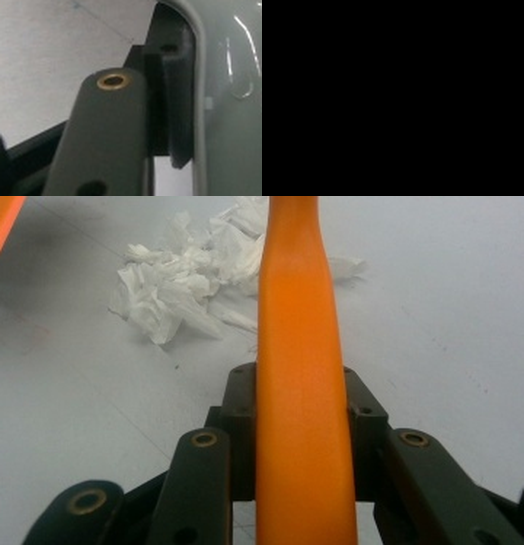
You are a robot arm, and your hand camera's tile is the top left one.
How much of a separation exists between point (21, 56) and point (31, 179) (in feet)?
0.335

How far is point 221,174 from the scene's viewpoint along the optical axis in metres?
0.082

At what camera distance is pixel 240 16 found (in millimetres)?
92

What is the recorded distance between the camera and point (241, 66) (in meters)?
0.088

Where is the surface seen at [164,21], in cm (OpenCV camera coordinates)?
(0.8, -1.9, 9.2)

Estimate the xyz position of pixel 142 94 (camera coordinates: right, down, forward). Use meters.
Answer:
(0.003, -0.001, 0.074)

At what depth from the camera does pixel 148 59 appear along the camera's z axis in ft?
0.264

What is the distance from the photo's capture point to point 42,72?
0.540 feet

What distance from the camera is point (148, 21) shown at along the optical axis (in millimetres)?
169

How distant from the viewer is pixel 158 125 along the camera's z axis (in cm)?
8.5

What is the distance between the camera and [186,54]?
8.0cm

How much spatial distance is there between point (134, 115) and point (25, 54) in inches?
4.29

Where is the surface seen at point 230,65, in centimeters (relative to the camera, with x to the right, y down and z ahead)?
(2.4, -0.8, 8.8)

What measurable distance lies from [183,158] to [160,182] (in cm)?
6.4

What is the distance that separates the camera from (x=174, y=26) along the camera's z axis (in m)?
0.089
